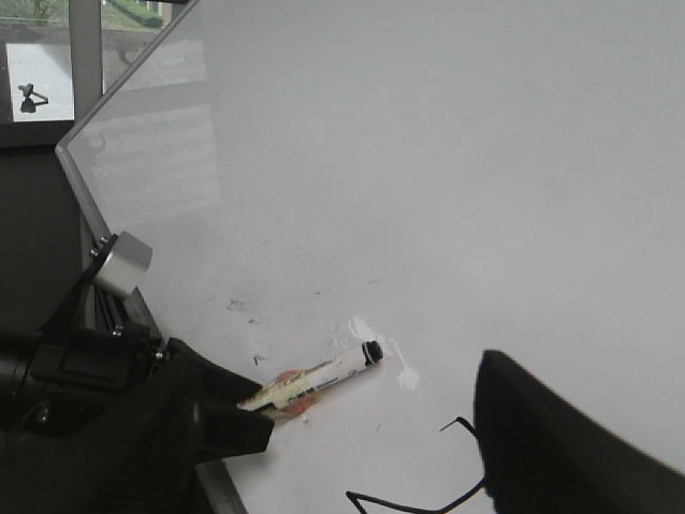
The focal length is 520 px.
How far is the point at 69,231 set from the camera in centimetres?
94.5

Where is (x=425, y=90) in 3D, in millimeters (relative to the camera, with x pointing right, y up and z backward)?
(70, 139, -437)

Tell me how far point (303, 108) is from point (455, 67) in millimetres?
155

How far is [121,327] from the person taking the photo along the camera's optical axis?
318 mm

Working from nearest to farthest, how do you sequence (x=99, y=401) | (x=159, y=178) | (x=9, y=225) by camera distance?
(x=99, y=401) < (x=159, y=178) < (x=9, y=225)

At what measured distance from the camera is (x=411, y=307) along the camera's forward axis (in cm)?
35.6

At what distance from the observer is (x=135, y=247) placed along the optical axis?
0.292 metres

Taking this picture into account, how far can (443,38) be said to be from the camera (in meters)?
0.453

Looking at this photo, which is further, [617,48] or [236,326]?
[236,326]

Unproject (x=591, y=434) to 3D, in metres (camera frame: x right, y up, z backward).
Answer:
(0.038, -0.027, -0.081)

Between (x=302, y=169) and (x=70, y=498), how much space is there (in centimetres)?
42.7

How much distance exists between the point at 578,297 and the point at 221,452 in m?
0.224

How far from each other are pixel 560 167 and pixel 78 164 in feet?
2.025

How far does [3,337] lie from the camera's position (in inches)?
11.00

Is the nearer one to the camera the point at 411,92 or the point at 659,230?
the point at 659,230

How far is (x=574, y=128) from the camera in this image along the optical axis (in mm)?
351

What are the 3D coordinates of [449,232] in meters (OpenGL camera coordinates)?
(0.075, 0.017, -0.366)

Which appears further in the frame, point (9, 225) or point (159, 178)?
point (9, 225)

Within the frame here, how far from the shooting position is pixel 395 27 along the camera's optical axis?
0.493m

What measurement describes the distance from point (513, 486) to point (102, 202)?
2.080 feet

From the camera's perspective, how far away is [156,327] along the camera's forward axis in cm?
48.2

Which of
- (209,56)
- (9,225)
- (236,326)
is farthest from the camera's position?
(9,225)

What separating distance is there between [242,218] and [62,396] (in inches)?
9.52
